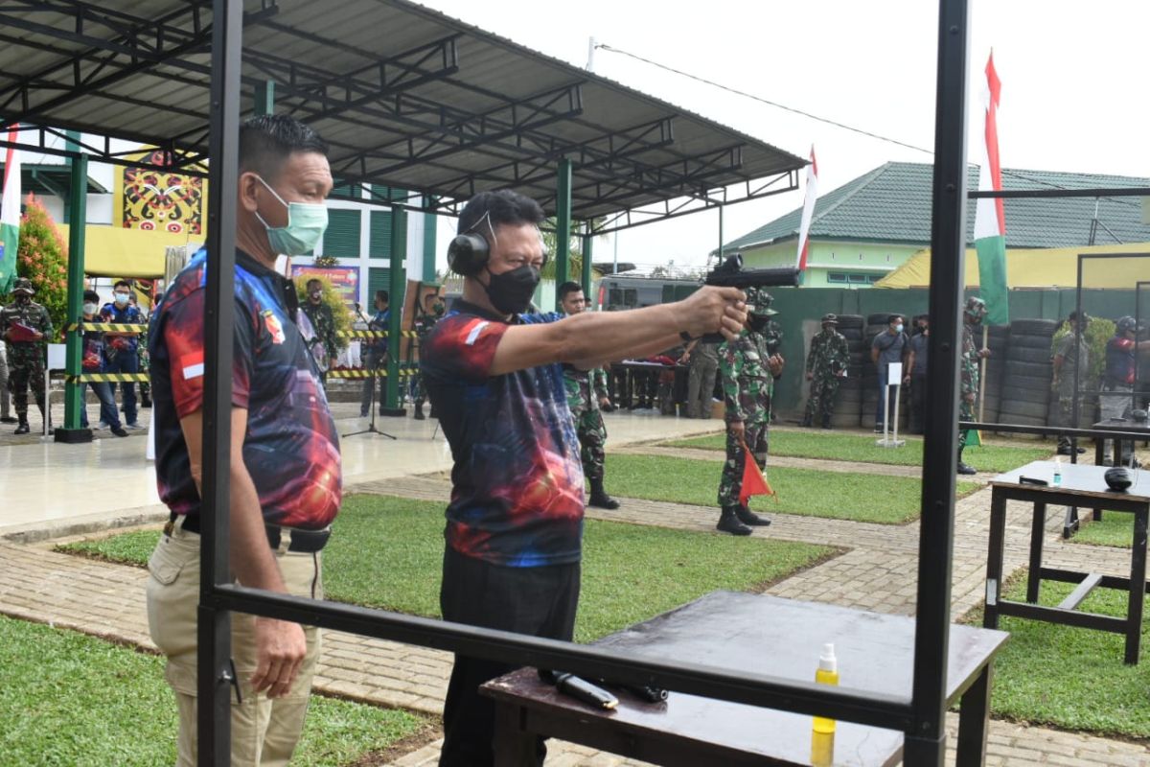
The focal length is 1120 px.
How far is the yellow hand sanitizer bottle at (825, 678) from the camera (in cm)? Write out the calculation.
Opposite edges: (829, 643), (824, 734)
Actual size ≈ 14.4 cm
Size in pixels = √((829 - 824)² + (734 - 643)²) = 91 px
Distance from the camera = focal length · actual size / size in pixels = 1120 · 14.4 / 91 = 177.2 cm
